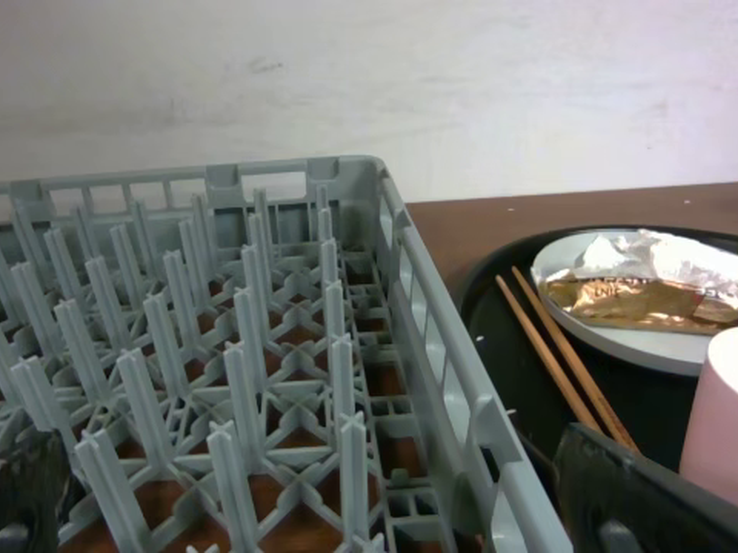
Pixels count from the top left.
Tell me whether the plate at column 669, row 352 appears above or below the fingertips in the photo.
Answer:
above
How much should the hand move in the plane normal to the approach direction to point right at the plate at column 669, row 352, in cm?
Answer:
right by 25.1 cm / down by 13.0 cm
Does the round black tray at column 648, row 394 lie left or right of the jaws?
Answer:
right
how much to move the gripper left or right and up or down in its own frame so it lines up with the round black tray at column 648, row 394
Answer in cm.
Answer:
right by 21.5 cm / down by 13.6 cm
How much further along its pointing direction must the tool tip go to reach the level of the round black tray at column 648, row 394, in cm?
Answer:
~18.4 cm
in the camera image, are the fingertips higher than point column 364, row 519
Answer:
yes
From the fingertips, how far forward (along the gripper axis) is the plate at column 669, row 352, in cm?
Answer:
~22.2 cm
